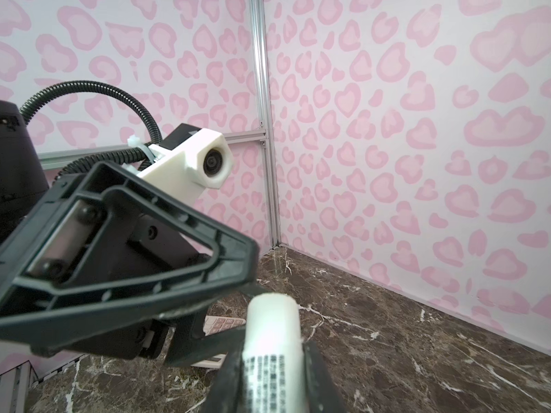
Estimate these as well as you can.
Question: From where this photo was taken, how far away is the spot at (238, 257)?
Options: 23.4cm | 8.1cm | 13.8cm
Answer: 8.1cm

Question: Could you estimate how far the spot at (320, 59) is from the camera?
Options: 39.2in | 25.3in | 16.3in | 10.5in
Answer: 25.3in

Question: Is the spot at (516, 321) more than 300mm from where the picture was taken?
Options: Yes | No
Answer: Yes

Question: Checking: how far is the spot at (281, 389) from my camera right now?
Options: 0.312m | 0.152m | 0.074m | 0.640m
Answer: 0.074m

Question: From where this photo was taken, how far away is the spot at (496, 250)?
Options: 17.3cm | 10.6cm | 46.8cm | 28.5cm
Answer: 46.8cm

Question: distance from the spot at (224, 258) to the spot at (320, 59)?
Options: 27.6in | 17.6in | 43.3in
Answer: 27.6in

